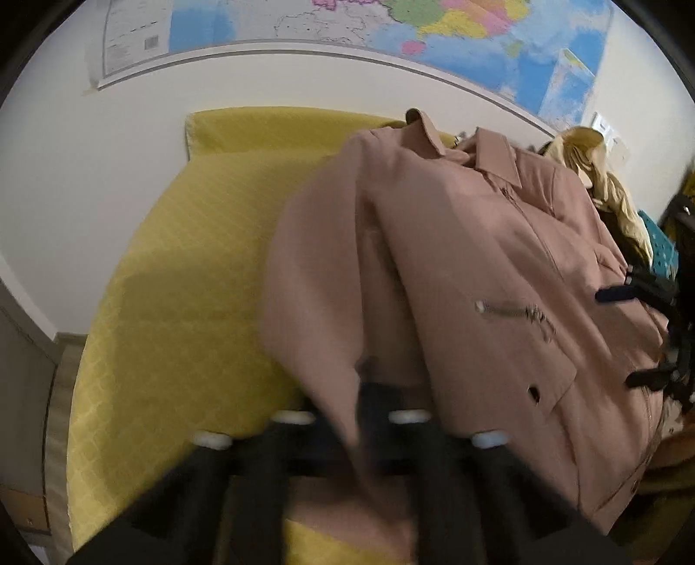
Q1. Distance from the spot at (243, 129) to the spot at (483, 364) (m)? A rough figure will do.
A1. roughly 0.40 metres

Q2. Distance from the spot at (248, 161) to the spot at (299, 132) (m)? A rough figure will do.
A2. roughly 0.09 metres

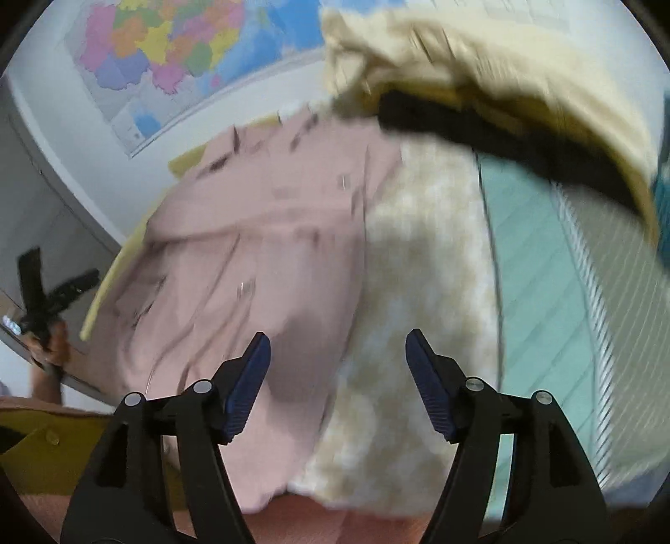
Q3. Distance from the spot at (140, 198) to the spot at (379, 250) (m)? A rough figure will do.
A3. roughly 1.11 metres

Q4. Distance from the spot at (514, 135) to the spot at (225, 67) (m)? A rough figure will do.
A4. roughly 0.57 metres

